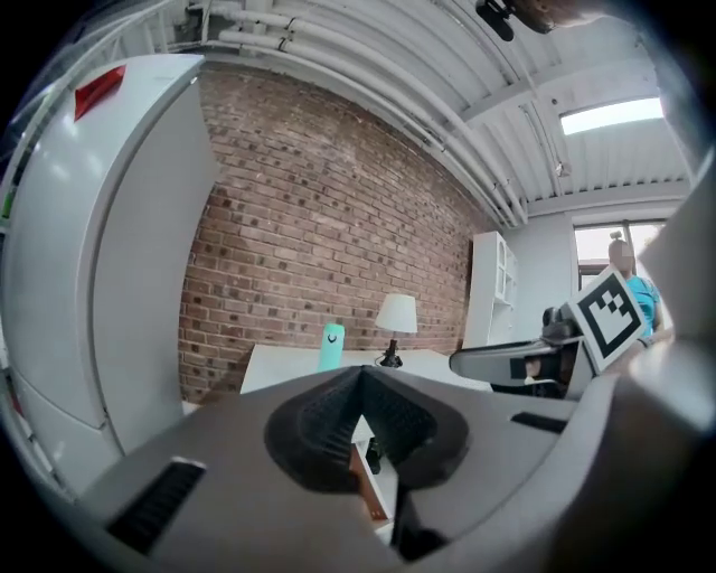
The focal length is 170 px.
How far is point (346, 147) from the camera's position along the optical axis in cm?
90.9

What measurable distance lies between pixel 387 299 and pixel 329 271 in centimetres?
33.9

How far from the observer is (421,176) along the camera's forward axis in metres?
1.250

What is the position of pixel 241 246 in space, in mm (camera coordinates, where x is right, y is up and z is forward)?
(-543, 182, 675)

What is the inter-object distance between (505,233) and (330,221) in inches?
120.25

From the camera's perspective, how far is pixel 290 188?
770 millimetres

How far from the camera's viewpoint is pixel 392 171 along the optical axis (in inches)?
42.98

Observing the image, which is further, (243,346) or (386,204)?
(386,204)

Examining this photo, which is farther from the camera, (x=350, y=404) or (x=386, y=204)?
(x=386, y=204)

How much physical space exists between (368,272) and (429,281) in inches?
22.37

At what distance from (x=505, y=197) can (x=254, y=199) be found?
2.698 meters

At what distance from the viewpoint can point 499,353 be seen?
116 millimetres

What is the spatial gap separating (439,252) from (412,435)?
1.487 m

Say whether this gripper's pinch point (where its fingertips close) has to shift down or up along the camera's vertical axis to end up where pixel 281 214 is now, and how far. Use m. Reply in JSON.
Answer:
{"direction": "up", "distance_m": 0.411}

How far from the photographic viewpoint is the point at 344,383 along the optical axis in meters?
0.087

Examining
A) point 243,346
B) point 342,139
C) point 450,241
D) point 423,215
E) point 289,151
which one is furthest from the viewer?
point 450,241

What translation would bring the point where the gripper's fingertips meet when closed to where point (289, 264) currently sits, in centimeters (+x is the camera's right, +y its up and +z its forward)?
(-35.0, 15.9, 67.8)

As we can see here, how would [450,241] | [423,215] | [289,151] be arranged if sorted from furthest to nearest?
[450,241] > [423,215] > [289,151]

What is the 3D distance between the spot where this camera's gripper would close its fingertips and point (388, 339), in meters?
1.046

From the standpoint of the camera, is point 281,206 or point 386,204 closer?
point 281,206

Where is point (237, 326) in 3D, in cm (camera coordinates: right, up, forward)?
(-56.0, -18.6, 67.2)

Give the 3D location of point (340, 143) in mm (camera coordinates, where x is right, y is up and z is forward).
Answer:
(-117, 913, 889)

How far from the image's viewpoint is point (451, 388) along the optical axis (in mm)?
70

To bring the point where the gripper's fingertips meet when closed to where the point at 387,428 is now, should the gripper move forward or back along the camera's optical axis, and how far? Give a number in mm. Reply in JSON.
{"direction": "back", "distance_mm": 32}

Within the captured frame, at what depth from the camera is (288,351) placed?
73.0cm

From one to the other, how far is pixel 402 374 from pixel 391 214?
3.767 feet

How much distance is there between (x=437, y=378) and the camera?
685 millimetres
